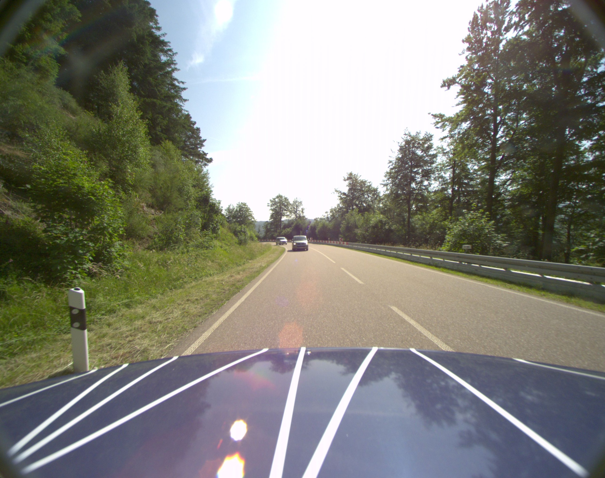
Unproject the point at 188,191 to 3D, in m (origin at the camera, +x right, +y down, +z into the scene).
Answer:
(-8.40, -3.59, 15.47)

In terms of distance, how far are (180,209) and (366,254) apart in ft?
47.8

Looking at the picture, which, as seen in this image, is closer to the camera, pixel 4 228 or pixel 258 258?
pixel 4 228

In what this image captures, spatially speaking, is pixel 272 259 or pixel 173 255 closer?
pixel 173 255

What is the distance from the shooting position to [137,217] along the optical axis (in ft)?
31.4

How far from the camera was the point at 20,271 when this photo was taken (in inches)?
194

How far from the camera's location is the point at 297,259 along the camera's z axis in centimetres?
1689

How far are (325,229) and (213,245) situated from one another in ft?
127

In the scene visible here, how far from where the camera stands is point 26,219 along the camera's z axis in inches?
246

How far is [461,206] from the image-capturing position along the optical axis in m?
38.1

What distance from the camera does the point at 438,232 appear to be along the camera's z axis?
40497mm

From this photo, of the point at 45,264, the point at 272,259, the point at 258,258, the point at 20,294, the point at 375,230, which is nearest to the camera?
the point at 20,294

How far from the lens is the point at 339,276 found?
8.90m

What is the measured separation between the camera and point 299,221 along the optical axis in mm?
72339

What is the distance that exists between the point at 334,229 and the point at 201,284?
135 feet

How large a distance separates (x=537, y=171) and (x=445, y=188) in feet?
39.5

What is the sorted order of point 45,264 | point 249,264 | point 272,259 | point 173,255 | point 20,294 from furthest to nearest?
point 272,259 → point 249,264 → point 173,255 → point 45,264 → point 20,294

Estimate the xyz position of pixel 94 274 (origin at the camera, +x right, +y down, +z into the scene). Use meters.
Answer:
(-6.09, 0.95, 6.18)

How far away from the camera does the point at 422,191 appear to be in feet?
111

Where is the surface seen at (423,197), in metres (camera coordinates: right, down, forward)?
(20.72, -7.50, 36.58)

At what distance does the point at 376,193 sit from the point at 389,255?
129 ft

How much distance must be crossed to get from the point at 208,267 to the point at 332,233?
39.1 m

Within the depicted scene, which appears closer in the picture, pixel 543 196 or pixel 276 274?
pixel 276 274
